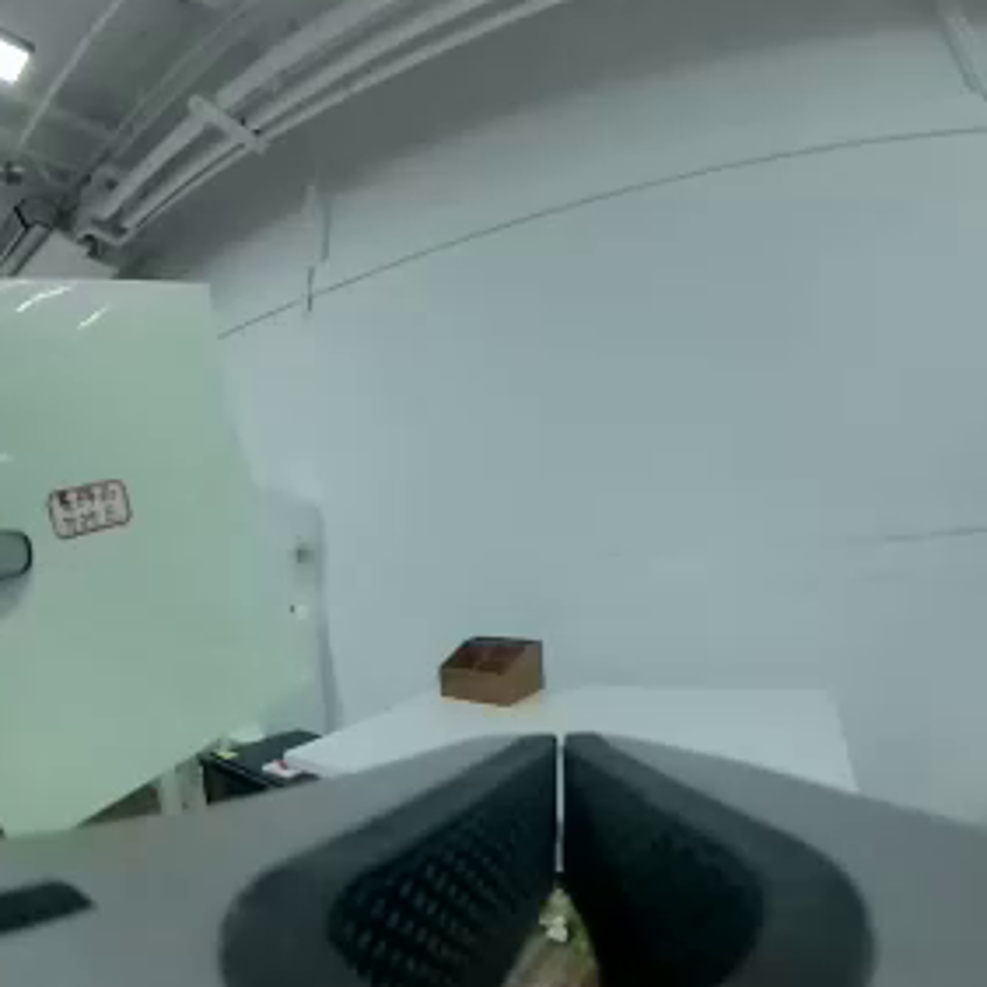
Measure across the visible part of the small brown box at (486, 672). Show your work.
Real size ~ 23.7 cm
Edge pixels: (439, 672), (540, 672)
Apparent size = 540 - 439 = 101 px
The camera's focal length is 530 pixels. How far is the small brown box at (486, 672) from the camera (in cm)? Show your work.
Distance = focal length * real size / apparent size = 530 * 23.7 / 101 = 124.4 cm
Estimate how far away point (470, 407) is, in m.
1.672
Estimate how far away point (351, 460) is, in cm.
187.6
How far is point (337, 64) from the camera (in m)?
1.566
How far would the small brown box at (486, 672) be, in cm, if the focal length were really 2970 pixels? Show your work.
Distance = focal length * real size / apparent size = 2970 * 23.7 / 101 = 696.9 cm
